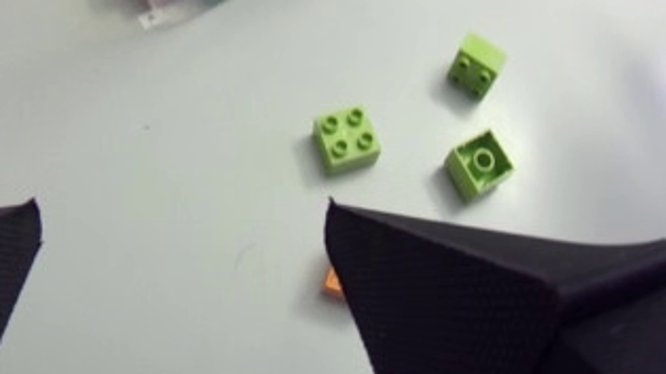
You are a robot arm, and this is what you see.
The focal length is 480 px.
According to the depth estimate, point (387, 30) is 33.4 centimetres from the camera.
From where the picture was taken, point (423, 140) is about 30.7 centimetres away.
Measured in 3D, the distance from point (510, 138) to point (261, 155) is 16.9 centimetres.
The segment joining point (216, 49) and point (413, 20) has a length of 14.8 centimetres.
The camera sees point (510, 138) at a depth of 31.4 centimetres.
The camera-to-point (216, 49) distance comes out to 31.5 centimetres.
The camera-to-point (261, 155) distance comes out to 29.0 centimetres.
